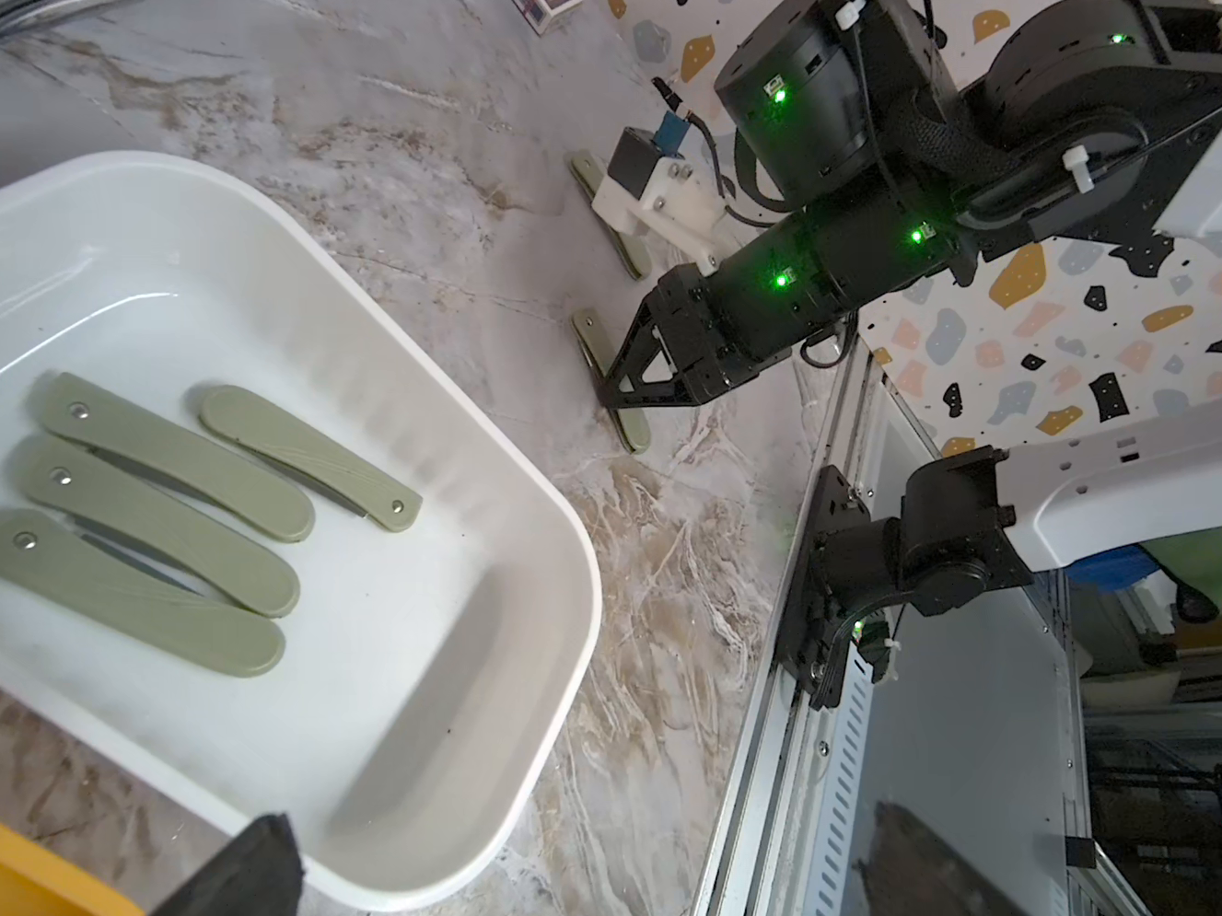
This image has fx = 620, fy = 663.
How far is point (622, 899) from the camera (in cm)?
31.7
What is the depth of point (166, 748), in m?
0.215
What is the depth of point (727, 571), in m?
0.441
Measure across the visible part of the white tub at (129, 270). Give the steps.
Physical size ≈ 16.2 cm
Edge pixels: (43, 714), (336, 265)
Size in pixels = √((336 - 43)² + (714 - 265)²) = 536 px
